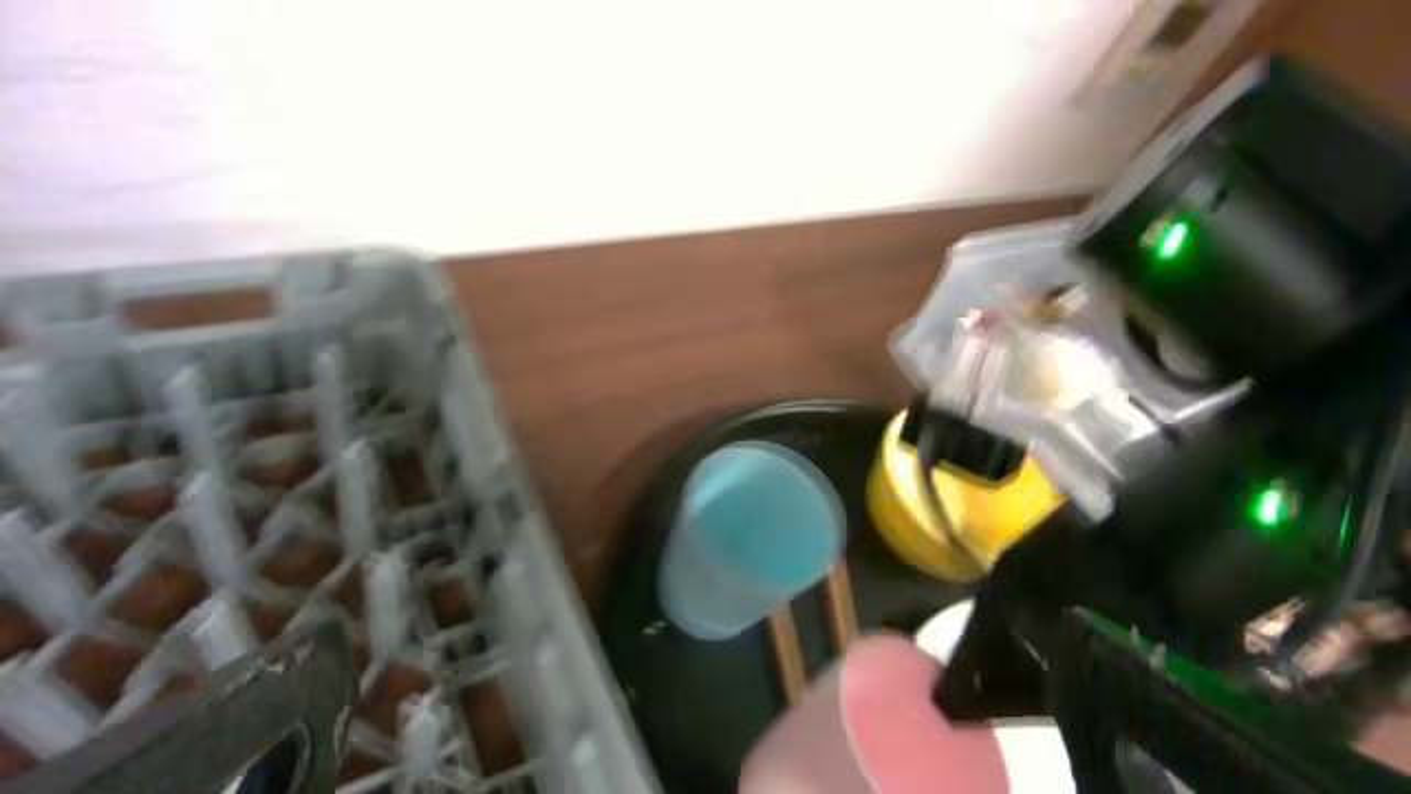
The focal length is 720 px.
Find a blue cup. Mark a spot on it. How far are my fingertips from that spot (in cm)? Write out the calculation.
Where the fingertips would meet: pixel (699, 652), depth ≈ 9.5 cm
Blue cup: pixel (757, 539), depth ≈ 38.2 cm
Ahead = object depth − fingertip depth = 38.2 − 9.5 = 28.7 cm
Right of the fingertips ≈ 2.8 cm
Down from the fingertips ≈ 4.1 cm
Total distance = √(ahead² + right² + down²) = √(28.7² + 2.8² + 4.1²) = 29.1 cm
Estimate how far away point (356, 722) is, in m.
0.299
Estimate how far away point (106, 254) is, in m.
0.393
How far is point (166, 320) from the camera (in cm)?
34.0
